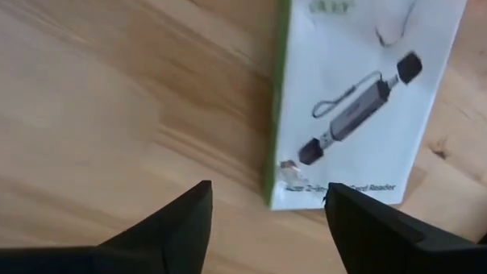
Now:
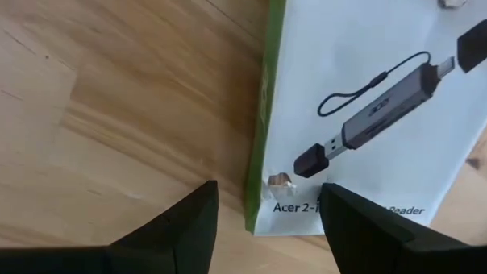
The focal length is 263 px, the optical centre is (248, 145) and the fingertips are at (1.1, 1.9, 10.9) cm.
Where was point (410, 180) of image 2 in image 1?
[384, 164]
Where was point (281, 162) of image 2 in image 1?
[289, 152]
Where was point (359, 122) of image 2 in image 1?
[341, 120]
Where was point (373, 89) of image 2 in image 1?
[348, 97]
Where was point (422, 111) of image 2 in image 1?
[382, 112]
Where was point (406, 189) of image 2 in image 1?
[380, 171]
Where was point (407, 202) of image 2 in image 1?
[382, 180]
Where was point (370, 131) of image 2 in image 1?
[349, 127]
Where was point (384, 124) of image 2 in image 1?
[358, 121]
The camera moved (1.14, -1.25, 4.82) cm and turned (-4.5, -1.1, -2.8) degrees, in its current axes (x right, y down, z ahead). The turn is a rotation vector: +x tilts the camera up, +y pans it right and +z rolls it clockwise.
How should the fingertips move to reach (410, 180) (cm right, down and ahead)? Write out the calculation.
Same point in image 1: (384, 164)
Lens distortion: small
With the camera's turn undone = (384, 164) rotated by (4.5, 1.1, 2.8) degrees = (389, 150)
Parallax in y = 150 − 180 = -30 px
Pixels from centre = 150 − 145 = 5 px
Depth = (focal length × move down − pixels from centre × move ahead) ÷ parallax = (263 × (-1.25) − 5 × 4.82) ÷ (-30) = (-328.75 − 24.1) ÷ (-30) = -352.85 ÷ (-30) = 11.8 cm
Right of the camera = (x − centre x) × depth ÷ focal length = (410 − 248) × 11.8 ÷ 263 = 7.3 cm
Down from the camera = (y − centre y) × depth ÷ focal length = (180 − 145) × 11.8 ÷ 263 = 1.6 cm
From the fingertips = (right, down, depth) − fingertips = (7.3, 1.6, 11.8) − (1.1, 1.9, 10.9) = (6.2, -0.3, 0.9) cm
Between the fingers? no
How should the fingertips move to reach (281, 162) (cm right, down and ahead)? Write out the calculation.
Same point in image 1: (289, 152)
Lens distortion: small
With the camera's turn undone = (289, 152) rotated by (4.5, 1.1, 2.8) degrees = (294, 133)
Parallax in y = 133 − 162 = -29 px
Pixels from centre = 133 − 145 = -12 px
Depth = (focal length × move down − pixels from centre × move ahead) ÷ parallax = (263 × (-1.25) − (-12) × 4.82) ÷ (-29) = (-328.75 − (-57.84)) ÷ (-29) = -270.91 ÷ (-29) = 9.3 cm
Right of the camera = (x − centre x) × depth ÷ focal length = (281 − 248) × 9.3 ÷ 263 = 1.2 cm
Down from the camera = (y − centre y) × depth ÷ focal length = (162 − 145) × 9.3 ÷ 263 = 0.6 cm
From the fingertips = (right, down, depth) − fingertips = (1.2, 0.6, 9.3) − (1.1, 1.9, 10.9) = (0.1, -1.3, -1.6) cm
Between the fingers? maybe
